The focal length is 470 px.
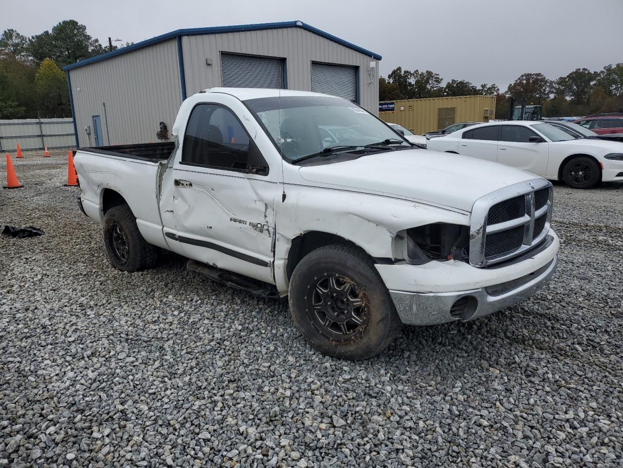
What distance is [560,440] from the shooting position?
250 cm

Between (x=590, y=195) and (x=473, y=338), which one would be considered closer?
(x=473, y=338)

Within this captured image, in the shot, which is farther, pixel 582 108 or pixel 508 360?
pixel 582 108

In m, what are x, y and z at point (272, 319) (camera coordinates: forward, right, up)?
(4.01, -0.33, -0.73)

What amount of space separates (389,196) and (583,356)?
6.06 feet

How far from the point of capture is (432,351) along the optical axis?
11.3ft

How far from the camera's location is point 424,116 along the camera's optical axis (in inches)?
1252

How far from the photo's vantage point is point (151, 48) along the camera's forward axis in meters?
14.5

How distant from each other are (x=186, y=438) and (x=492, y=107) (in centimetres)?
3335

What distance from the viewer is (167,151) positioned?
20.5 ft

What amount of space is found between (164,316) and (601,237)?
5.78 m

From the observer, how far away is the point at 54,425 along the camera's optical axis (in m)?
2.70

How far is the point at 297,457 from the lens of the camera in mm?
2438

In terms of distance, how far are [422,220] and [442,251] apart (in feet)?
0.99

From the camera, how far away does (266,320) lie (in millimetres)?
3996

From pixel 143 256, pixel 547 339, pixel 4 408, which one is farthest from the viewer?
pixel 143 256

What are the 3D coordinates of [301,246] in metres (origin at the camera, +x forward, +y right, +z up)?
(3.50, -0.07, -0.09)

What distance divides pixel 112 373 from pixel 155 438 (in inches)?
33.0

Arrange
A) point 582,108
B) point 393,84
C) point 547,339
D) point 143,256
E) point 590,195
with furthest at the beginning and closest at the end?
point 582,108 → point 393,84 → point 590,195 → point 143,256 → point 547,339

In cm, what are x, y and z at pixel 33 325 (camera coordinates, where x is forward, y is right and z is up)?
(395, -234, -77)

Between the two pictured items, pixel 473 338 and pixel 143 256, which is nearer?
pixel 473 338

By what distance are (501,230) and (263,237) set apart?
167cm

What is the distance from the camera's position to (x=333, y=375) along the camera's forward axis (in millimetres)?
3164
